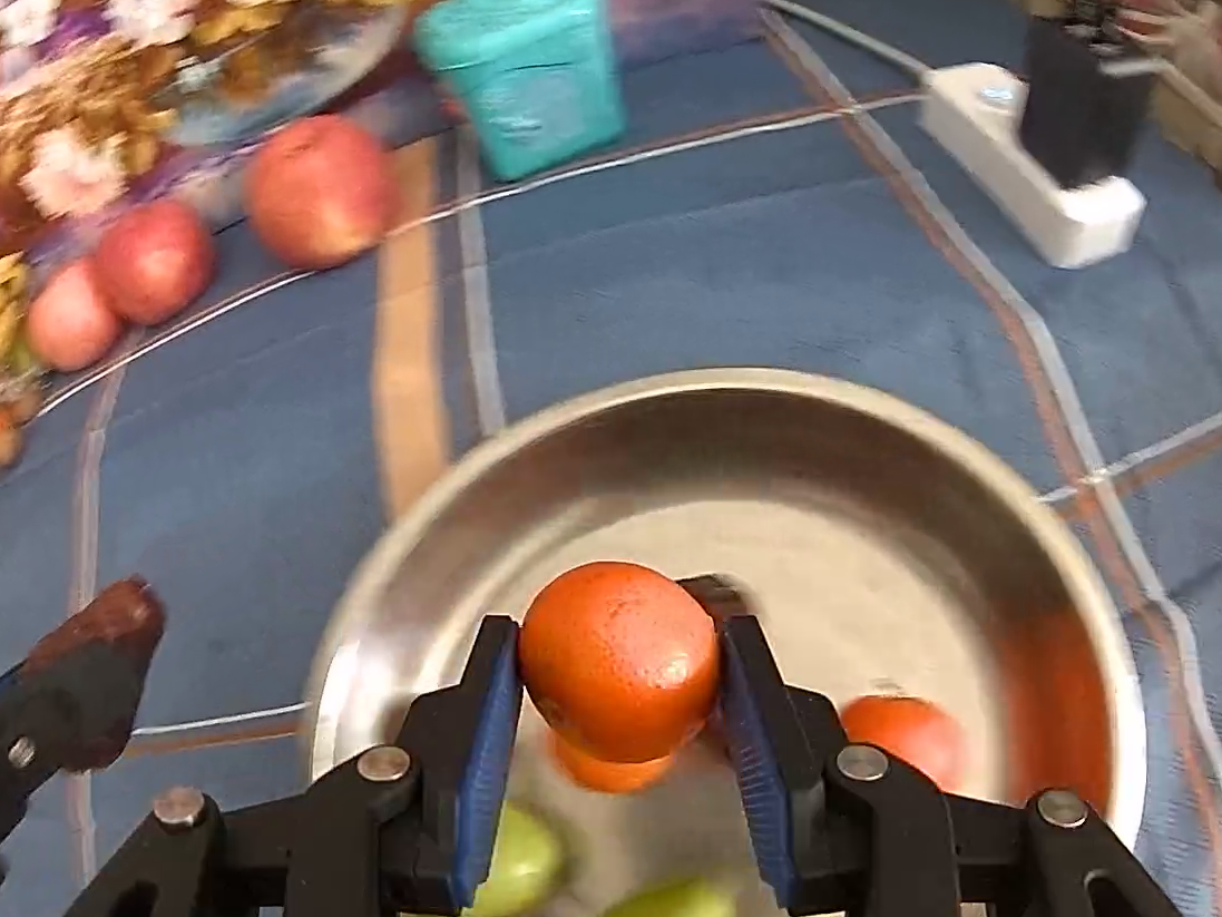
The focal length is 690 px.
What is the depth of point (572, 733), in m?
0.109
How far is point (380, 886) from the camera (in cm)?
6.0
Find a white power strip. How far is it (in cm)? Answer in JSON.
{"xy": [971, 104], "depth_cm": 25.4}
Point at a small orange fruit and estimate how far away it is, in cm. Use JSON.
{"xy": [618, 662], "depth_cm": 10.3}
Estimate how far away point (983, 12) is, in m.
0.340
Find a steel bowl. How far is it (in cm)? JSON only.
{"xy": [891, 557], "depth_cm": 19.8}
